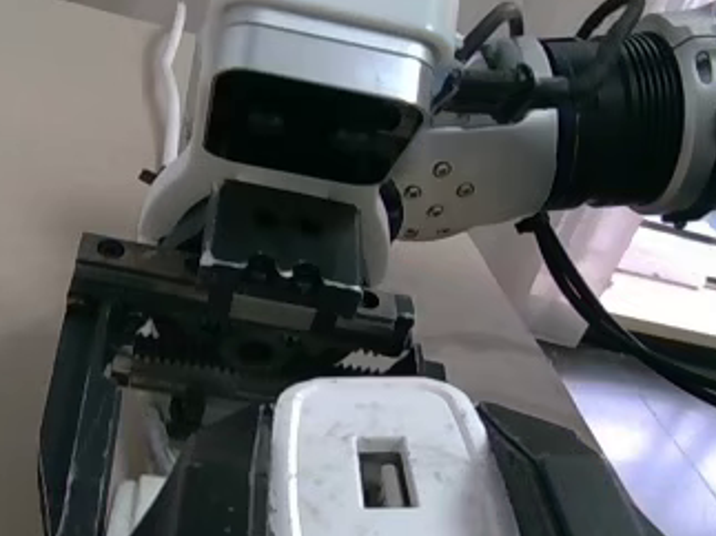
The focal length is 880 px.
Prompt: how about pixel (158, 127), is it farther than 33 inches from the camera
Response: Nope

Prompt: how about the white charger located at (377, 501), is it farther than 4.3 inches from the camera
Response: Nope

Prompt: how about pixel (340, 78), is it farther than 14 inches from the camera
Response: Nope

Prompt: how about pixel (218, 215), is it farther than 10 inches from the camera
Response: Nope

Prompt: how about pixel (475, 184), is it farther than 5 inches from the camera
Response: Yep

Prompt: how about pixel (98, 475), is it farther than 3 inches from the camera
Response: Yep

